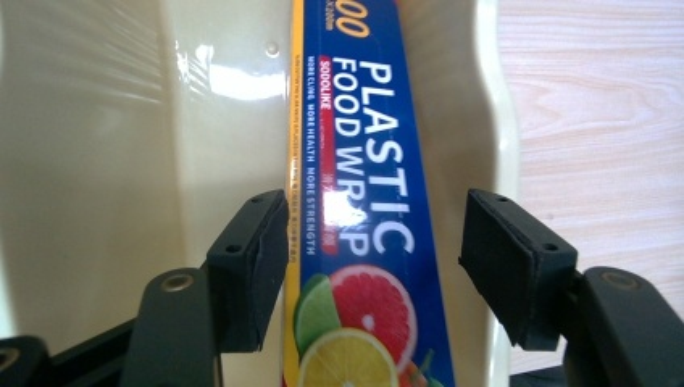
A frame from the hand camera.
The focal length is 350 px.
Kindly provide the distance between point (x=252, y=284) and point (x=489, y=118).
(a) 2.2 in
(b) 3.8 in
b
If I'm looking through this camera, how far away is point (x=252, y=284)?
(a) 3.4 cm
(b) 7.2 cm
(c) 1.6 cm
b
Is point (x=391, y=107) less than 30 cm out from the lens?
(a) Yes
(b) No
a
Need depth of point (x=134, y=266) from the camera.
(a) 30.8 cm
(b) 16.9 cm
b
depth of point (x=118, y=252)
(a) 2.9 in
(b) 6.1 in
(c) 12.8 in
b
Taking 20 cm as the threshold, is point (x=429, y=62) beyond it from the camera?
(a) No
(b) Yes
a
